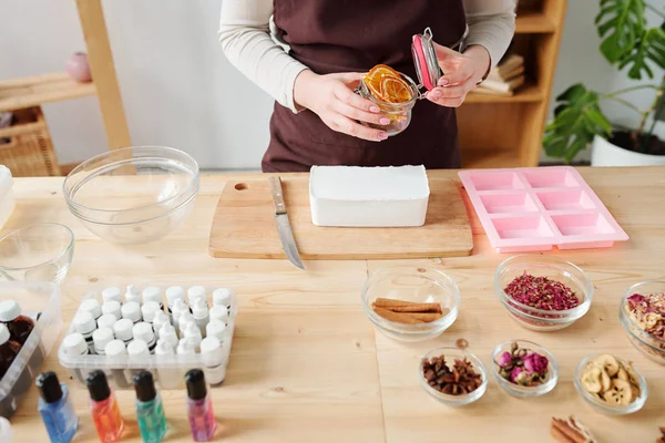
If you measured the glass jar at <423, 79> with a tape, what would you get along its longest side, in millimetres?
160 mm.
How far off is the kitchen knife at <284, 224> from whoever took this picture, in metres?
1.394 m.
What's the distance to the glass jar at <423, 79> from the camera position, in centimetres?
135.2 cm.
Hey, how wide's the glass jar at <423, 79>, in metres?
0.095 m.
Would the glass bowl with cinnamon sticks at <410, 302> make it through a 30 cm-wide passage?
Yes.
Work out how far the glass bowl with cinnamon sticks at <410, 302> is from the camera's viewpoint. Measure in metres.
1.255 m.
